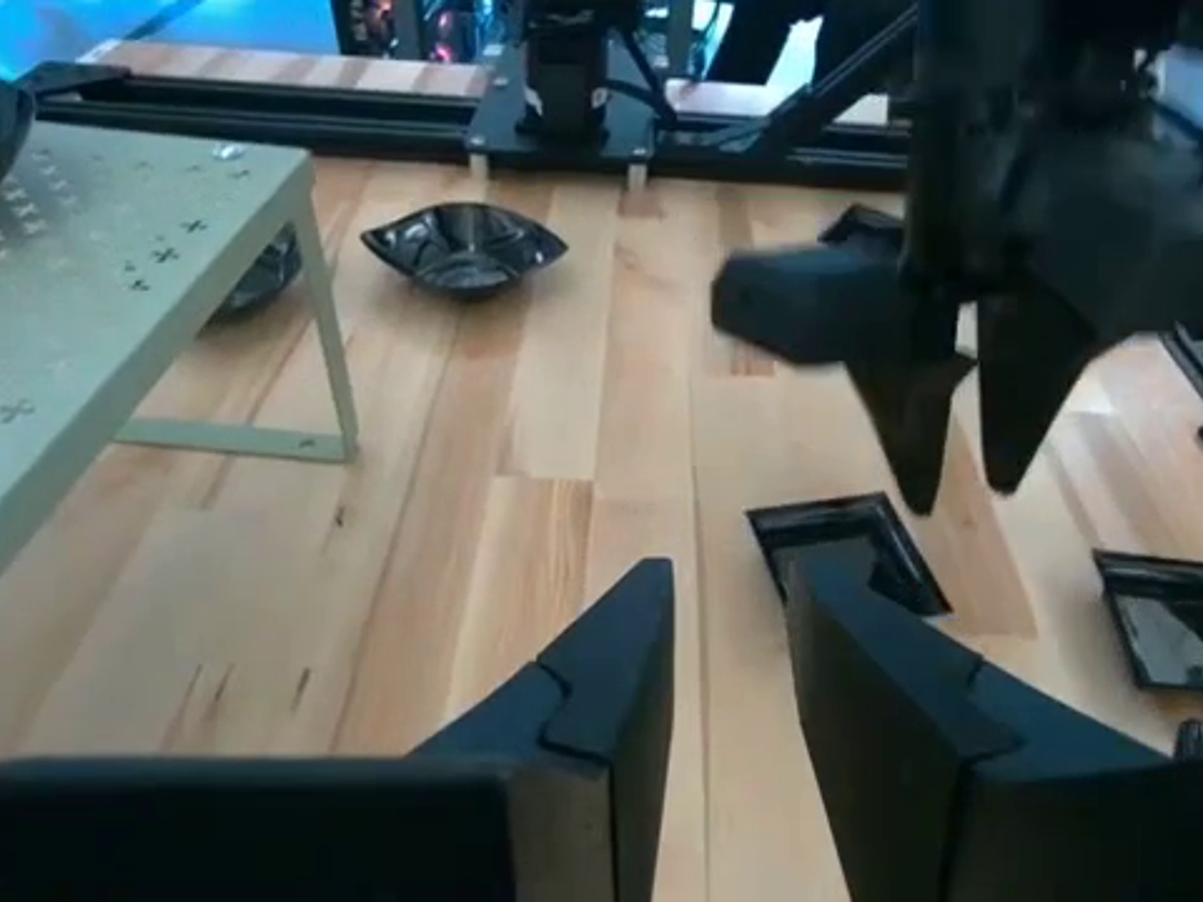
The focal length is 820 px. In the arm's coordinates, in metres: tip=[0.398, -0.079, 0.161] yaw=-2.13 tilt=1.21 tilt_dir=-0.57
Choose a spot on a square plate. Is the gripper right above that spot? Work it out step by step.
Square plate: at (848, 527)
Spot straight below the gripper: below the image
Offset right in the image ≈ 0.070 m
Offset up in the image ≈ 0.165 m
Image right, in the arm's axes = (cos(yaw), sin(yaw)) = (cos(-2.13), sin(-2.13)) = (-0.531, -0.848)
Image up, in the arm's axes = (-sin(yaw), cos(yaw)) = (0.848, -0.531)
Move = offset right * image right + offset up * image up = 0.070 * (-0.531, -0.848) + 0.165 * (0.848, -0.531) = (0.103, -0.147) m
New position = tip + move = (0.398, -0.079) + (0.103, -0.147) = (0.501, -0.226) m
Length of the move = sqrt(0.103^2 + (-0.147)^2) = 0.179 m
Lined up (within 0.02 m)? 0.179 >= 0.02, so no
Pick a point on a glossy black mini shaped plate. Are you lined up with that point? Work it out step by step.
Glossy black mini shaped plate: at (464, 249)
Spot straight below the gripper: below the image
Offset right in the image ≈ -0.117 m
Offset up in the image ≈ 0.349 m
Image right, in the arm's axes = (cos(yaw), sin(yaw)) = (cos(-2.13), sin(-2.13)) = (-0.531, -0.848)
Image up, in the arm's axes = (-sin(yaw), cos(yaw)) = (0.848, -0.531)
Move = offset right * image right + offset up * image up = -0.117 * (-0.531, -0.848) + 0.349 * (0.848, -0.531) = (0.358, -0.086) m
New position = tip + move = (0.398, -0.079) + (0.358, -0.086) = (0.756, -0.165) m
Length of the move = sqrt(0.358^2 + (-0.086)^2) = 0.368 m
Lined up (within 0.02 m)? 0.368 >= 0.02, so no
